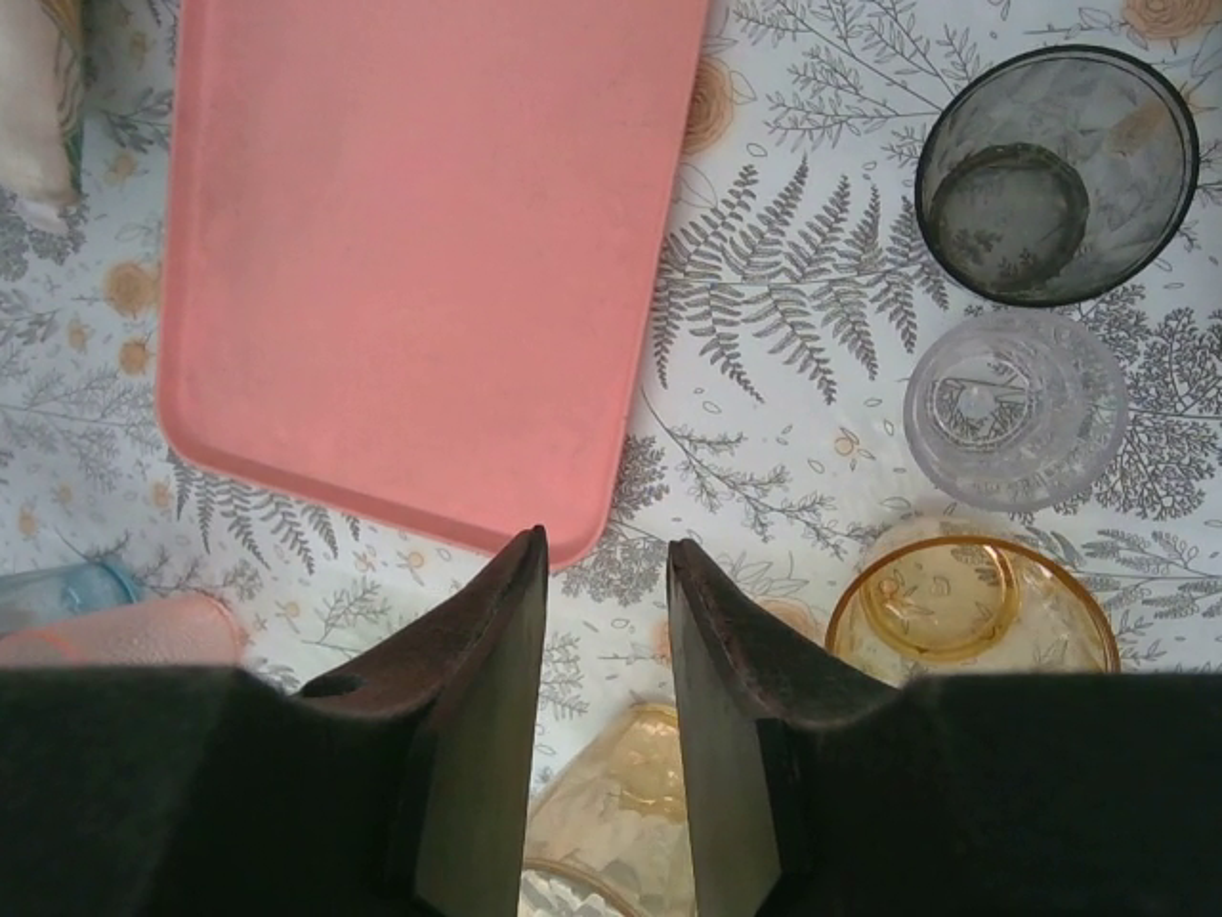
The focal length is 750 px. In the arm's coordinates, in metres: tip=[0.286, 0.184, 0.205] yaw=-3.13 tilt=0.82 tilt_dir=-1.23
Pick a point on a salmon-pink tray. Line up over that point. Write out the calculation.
Salmon-pink tray: at (422, 186)
Spot straight below the gripper: (753, 457)
Offset right in the image: about -0.159 m
Offset up in the image: about 0.125 m
Image right, in the arm's axes = (cos(yaw), sin(yaw)) = (cos(-3.13), sin(-3.13)) = (-1.000, -0.012)
Image up, in the arm's axes = (-sin(yaw), cos(yaw)) = (0.012, -1.000)
Move = offset right * image right + offset up * image up = -0.159 * (-1.000, -0.012) + 0.125 * (0.012, -1.000) = (0.161, -0.123) m
Goal = tip + move = (0.286, 0.184) + (0.161, -0.123) = (0.447, 0.061) m
Distance to move = sqrt(0.161^2 + (-0.123)^2) = 0.203 m
Lined up before the move (within 0.02 m)? 0.203 >= 0.02, so no
